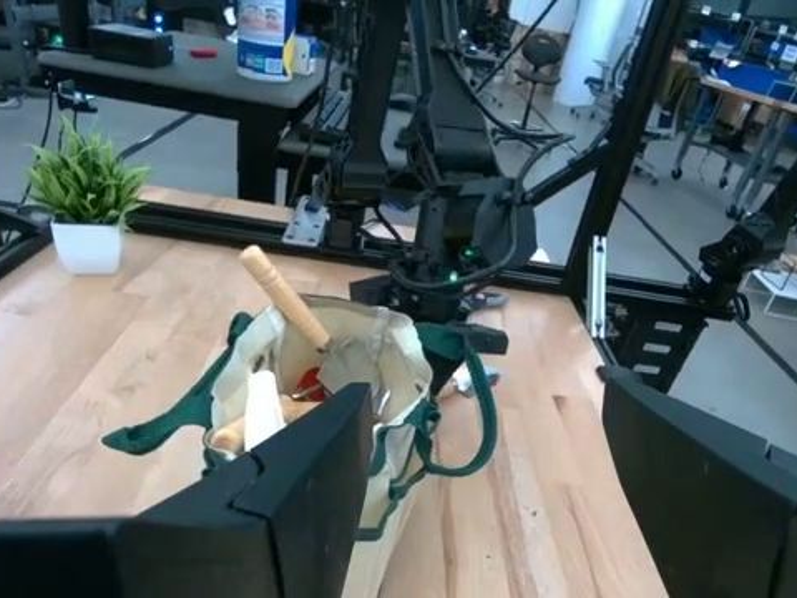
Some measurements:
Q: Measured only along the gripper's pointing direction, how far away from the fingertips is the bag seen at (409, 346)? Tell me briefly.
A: 26 centimetres in the pointing direction.
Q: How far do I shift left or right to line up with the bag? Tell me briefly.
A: 3 centimetres to the left, approximately.
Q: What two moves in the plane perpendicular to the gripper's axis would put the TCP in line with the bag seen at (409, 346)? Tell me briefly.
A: Go 3 centimetres to the left and 11 centimetres down.
